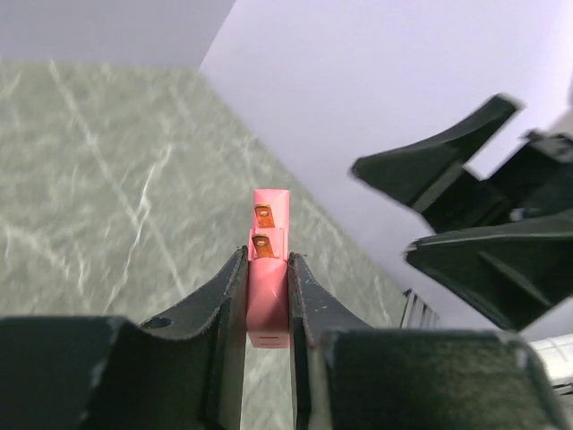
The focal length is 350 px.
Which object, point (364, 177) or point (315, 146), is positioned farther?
point (315, 146)

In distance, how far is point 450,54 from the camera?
60.1cm

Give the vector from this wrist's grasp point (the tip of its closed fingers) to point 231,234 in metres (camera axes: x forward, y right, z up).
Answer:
(0.386, -0.076, -0.008)

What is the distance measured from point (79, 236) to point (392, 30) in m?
0.604

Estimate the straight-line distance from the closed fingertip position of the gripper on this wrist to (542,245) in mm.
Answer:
128

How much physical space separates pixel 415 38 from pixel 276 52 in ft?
0.909

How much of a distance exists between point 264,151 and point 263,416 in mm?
524

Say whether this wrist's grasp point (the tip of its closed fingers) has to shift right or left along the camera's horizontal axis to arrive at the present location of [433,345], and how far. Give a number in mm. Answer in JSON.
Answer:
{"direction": "right", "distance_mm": 20}

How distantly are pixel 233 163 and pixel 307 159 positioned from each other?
0.624 feet

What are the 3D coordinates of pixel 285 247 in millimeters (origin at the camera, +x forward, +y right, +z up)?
(141, 0, -12)

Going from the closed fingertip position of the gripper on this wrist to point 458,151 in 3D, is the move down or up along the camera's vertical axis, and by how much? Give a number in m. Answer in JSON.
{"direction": "up", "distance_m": 0.062}

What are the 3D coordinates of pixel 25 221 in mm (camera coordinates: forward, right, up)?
(355, -266, -5)

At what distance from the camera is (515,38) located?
558 millimetres

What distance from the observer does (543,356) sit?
43.1 centimetres

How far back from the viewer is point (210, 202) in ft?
1.811

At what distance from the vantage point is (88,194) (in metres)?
0.420

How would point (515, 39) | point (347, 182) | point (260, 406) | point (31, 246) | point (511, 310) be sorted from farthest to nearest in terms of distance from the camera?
point (347, 182) → point (515, 39) → point (260, 406) → point (31, 246) → point (511, 310)

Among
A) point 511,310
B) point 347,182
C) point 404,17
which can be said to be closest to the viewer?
point 511,310

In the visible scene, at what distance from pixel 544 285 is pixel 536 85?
1.781ft

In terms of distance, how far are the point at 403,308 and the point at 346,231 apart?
201mm

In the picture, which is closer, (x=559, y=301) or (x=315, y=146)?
(x=559, y=301)

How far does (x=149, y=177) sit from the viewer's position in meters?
0.503

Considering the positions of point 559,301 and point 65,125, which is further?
point 65,125

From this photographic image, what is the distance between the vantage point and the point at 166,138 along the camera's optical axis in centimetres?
58.2

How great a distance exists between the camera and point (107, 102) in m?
0.545

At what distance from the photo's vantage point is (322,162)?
763 millimetres

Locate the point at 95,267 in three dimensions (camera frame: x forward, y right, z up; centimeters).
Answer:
(37.1, -20.3, -5.3)
